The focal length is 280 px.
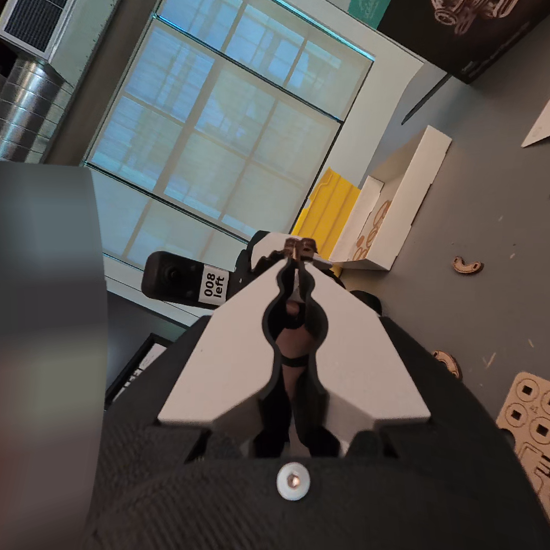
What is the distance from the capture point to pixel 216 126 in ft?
9.72

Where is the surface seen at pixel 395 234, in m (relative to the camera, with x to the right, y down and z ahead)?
(0.138, -0.044, 0.313)

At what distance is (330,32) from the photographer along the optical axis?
288.5cm

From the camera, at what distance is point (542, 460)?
99 mm

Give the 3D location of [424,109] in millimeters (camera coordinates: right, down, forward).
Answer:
(256, -279, 472)

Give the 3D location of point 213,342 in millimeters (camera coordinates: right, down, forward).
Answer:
(-18, 20, 86)

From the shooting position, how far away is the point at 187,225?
299.0 cm

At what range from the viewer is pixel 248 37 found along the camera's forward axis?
9.644ft

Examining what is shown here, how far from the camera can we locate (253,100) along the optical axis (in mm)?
2959

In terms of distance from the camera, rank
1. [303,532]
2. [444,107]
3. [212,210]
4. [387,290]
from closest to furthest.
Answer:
1. [303,532]
2. [387,290]
3. [444,107]
4. [212,210]

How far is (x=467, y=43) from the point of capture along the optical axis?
296 mm

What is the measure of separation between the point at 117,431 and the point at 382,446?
2.24 inches

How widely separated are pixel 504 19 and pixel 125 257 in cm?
321.0

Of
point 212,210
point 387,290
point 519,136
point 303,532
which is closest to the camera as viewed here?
point 303,532

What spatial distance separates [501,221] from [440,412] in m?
0.18

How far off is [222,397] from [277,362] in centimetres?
1.7

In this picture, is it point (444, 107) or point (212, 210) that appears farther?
point (212, 210)

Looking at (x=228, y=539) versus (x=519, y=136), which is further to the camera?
(x=519, y=136)

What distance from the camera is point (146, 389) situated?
7.3 cm

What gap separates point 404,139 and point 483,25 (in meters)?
0.23

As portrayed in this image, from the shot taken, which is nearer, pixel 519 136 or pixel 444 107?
pixel 519 136

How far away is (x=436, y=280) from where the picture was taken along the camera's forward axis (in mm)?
224

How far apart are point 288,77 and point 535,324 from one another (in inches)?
136.59
